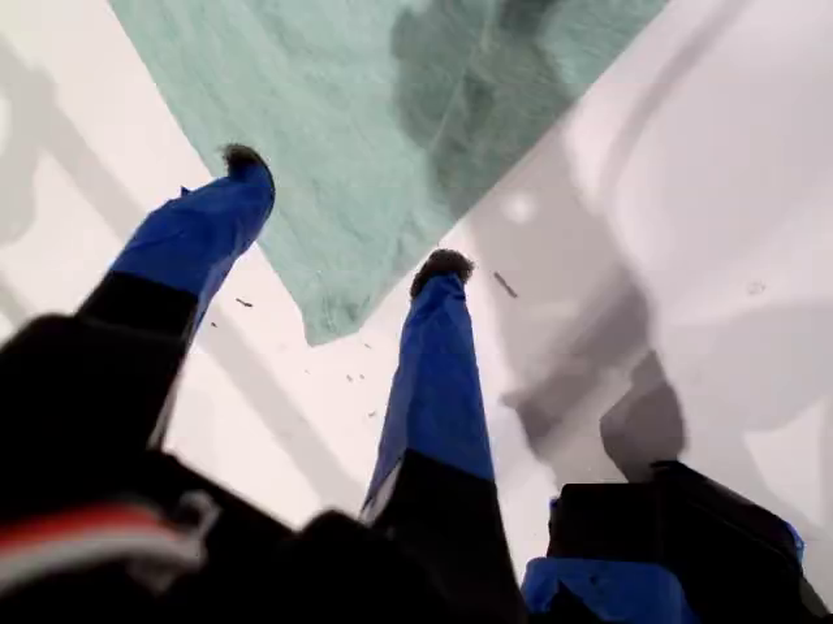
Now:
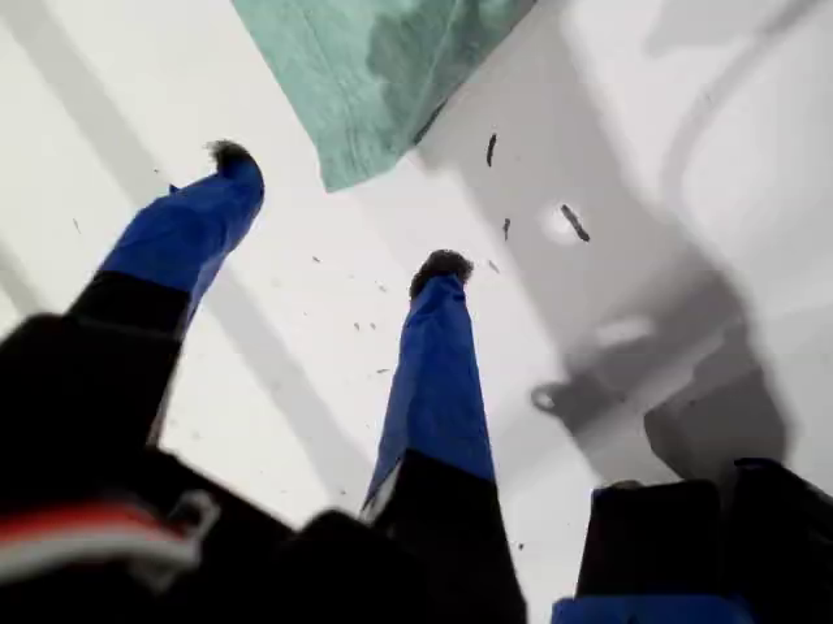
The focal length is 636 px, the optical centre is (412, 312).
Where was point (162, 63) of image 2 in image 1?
[180, 176]
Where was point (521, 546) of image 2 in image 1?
hidden
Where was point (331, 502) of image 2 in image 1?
hidden
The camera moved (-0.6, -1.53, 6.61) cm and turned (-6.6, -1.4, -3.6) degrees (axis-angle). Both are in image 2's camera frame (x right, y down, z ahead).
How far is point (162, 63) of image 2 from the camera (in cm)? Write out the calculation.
In image 1: (180, 176)
Lens distortion: small
Without the rotation = (180, 176) rotated by (6.6, 1.4, 3.6) degrees = (202, 84)
Shift in x = 202 - 162 = 40 px
Pixels from centre = 202 - 412 = -210 px
Depth = (focal length × move right - pixels from centre × move ahead) / shift = (636 × (-0.6) - (-210) × 6.61) / 40 = (-381.6 - (-1388.1)) / 40 = 1006.5 / 40 = 25.2 cm
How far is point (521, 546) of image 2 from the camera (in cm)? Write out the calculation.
In image 1: hidden, so can't triangulate
Depth ≈ 30.4 cm
